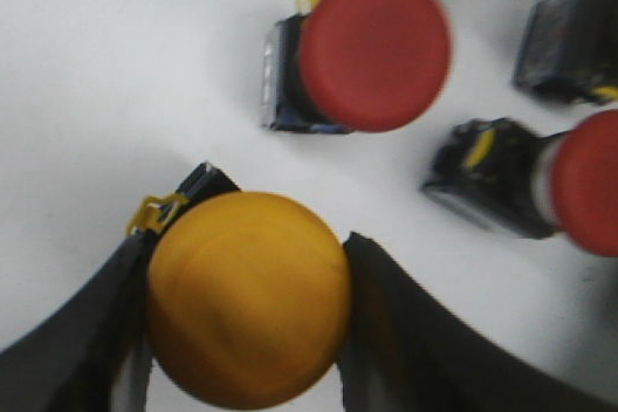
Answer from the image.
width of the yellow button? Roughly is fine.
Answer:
Side to side, the width of the yellow button is about 4 centimetres.
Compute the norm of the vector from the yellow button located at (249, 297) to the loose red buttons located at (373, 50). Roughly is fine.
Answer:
The 3D distance between the yellow button and the loose red buttons comes to 7 centimetres.
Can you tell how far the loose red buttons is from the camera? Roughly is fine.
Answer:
The loose red buttons have a depth from the camera of 14 centimetres.
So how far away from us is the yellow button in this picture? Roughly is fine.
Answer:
From the look of it, the yellow button is 11 centimetres from the camera.
